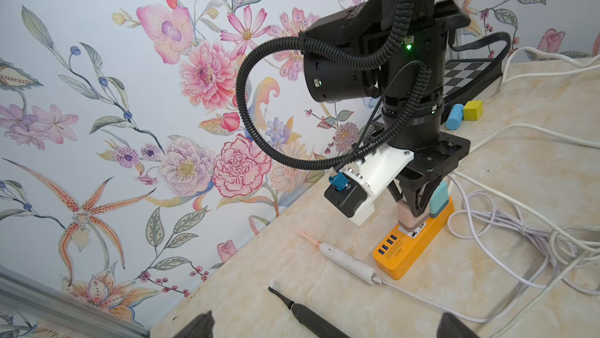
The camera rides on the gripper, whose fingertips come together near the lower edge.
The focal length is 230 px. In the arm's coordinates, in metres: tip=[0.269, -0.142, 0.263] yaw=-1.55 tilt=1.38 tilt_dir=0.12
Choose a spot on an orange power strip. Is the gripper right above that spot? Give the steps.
Orange power strip: pixel (399, 249)
Where the gripper would land: below the image
Offset right in the image ≈ 0.019 m
Offset up in the image ≈ 0.188 m
Image right, in the arm's axes = (cos(yaw), sin(yaw)) = (cos(-1.55), sin(-1.55)) = (0.021, -1.000)
Image up, in the arm's axes = (-sin(yaw), cos(yaw)) = (1.000, 0.021)
Move = offset right × image right + offset up × image up = 0.019 × (0.021, -1.000) + 0.188 × (1.000, 0.021) = (0.188, -0.015) m
Target = tip + move = (0.269, -0.142) + (0.188, -0.015) = (0.457, -0.157) m
Length of the move = √(0.188² + (-0.015)²) = 0.189 m
Lined up (within 0.02 m)? 0.189 ≥ 0.02, so no
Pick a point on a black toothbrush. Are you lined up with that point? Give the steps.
Black toothbrush: pixel (326, 331)
Where the gripper would land: below the image
Offset right in the image ≈ -0.113 m
Offset up in the image ≈ 0.102 m
Image right, in the arm's axes = (cos(yaw), sin(yaw)) = (cos(-1.55), sin(-1.55)) = (0.021, -1.000)
Image up, in the arm's axes = (-sin(yaw), cos(yaw)) = (1.000, 0.021)
Move = offset right × image right + offset up × image up = -0.113 × (0.021, -1.000) + 0.102 × (1.000, 0.021) = (0.100, 0.115) m
Target = tip + move = (0.269, -0.142) + (0.100, 0.115) = (0.369, -0.027) m
Length of the move = √(0.100² + 0.115²) = 0.152 m
Lined up (within 0.02 m)? 0.152 ≥ 0.02, so no
